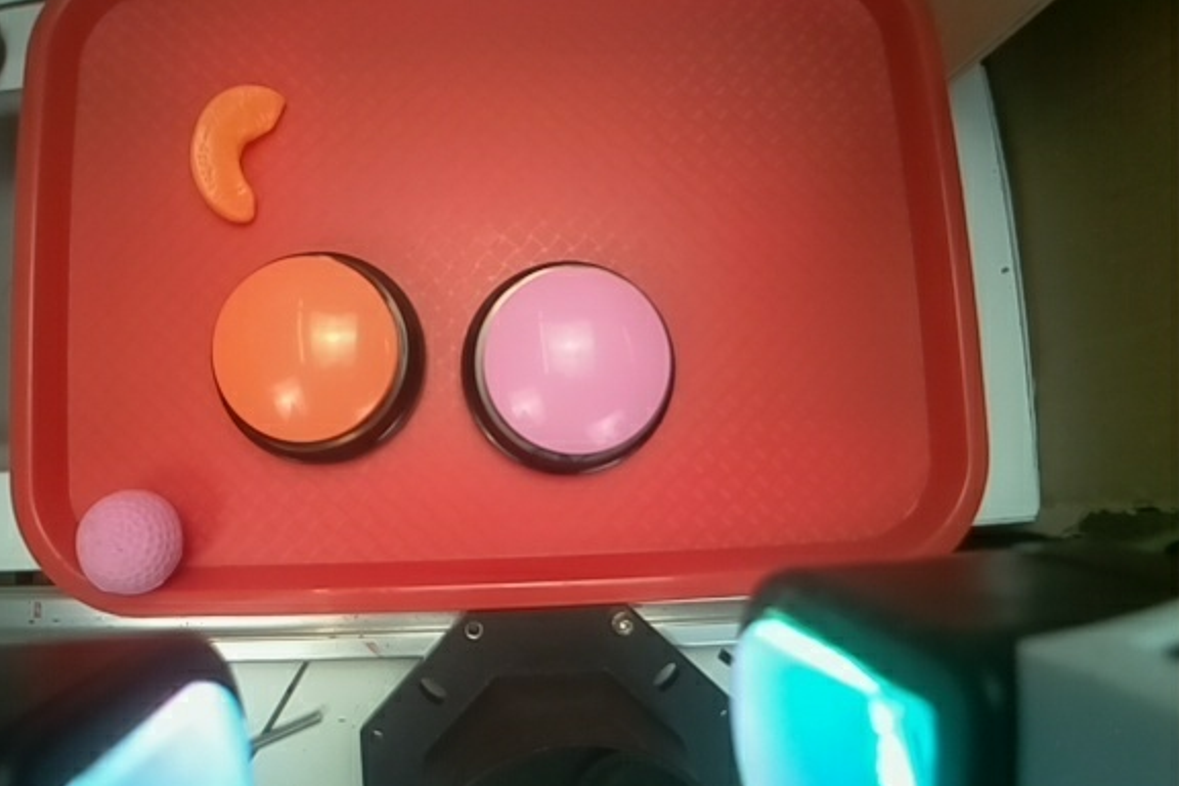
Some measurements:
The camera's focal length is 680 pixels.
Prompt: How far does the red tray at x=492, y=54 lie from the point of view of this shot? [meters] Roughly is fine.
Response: Roughly 0.30 meters from the viewpoint.

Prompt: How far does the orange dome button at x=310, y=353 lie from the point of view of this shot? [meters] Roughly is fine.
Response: Roughly 0.25 meters from the viewpoint.

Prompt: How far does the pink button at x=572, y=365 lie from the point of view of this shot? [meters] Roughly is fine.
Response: Roughly 0.25 meters from the viewpoint.

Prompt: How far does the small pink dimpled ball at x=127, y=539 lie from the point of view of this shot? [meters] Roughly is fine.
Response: Roughly 0.25 meters from the viewpoint.

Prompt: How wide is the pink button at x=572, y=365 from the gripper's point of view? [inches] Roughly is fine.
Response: 3 inches wide.

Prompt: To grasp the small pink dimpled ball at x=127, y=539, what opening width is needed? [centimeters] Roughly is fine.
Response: I'd put it at 4 centimeters.

